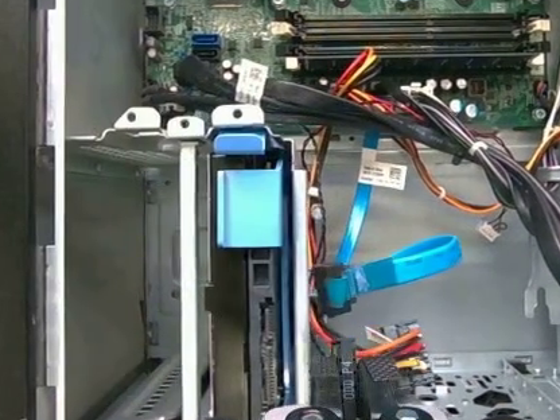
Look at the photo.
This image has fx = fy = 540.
The range from the camera to the spot at pixel (463, 88) is 12 inches.
Between the spot at pixel (395, 329) and the spot at pixel (26, 177), the nearer to the camera turns out to be the spot at pixel (26, 177).
Between the spot at pixel (247, 302) and the spot at pixel (553, 296), the distance is 7 inches.
Measured from the camera, the spot at pixel (528, 104) is 12 inches away.
From the viewpoint of this photo, the spot at pixel (553, 296) is 11 inches away.
The direct distance between the spot at pixel (26, 177) and the spot at pixel (463, 88) works out to 10 inches.
